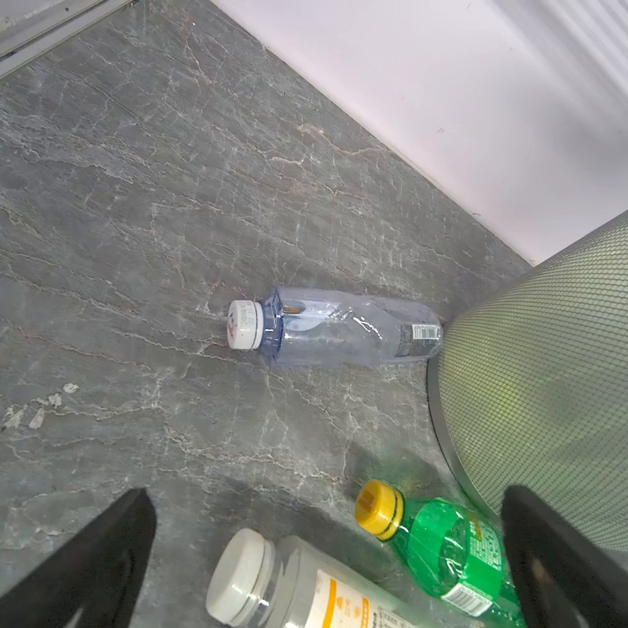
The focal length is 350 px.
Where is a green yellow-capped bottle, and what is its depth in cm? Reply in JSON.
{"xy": [444, 539], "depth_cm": 23.4}
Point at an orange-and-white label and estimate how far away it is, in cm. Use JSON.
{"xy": [339, 609], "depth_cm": 18.8}
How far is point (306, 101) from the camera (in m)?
0.424
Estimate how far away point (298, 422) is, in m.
0.274
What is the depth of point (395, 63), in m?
0.428
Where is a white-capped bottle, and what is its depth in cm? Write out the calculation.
Position in the image: (308, 325)
Opposite edges: (334, 364), (335, 291)
Apparent size = √((335 − 334)² + (364 − 291)²) = 73 px
True size ≈ 5.2 cm
Distance from the camera = focal length × true size / apparent size = 350 × 5.2 / 73 = 24.9 cm
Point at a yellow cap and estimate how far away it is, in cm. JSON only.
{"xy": [381, 502], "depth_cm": 23.4}
